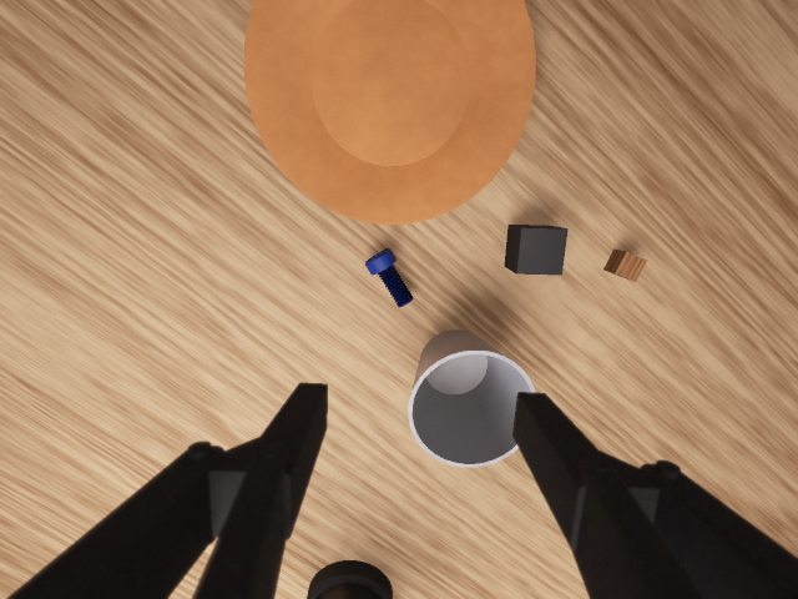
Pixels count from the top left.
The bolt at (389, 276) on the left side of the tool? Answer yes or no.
yes
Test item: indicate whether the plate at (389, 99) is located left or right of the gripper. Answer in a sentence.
Measured against the claw, the plate at (389, 99) lies left.
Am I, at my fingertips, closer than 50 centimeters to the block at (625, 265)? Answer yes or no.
yes
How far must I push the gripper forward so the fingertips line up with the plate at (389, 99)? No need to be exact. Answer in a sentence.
Along the tool axis, the plate at (389, 99) sits beyond the tool tip by 22 centimeters.
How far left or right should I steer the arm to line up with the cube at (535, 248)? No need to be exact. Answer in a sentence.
The left/right gap between the gripper fingers and the cube at (535, 248) measures 10 centimeters to the right.
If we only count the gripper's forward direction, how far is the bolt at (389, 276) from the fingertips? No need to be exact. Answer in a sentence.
The axial distance from the jaws to the bolt at (389, 276) is 21 centimeters.
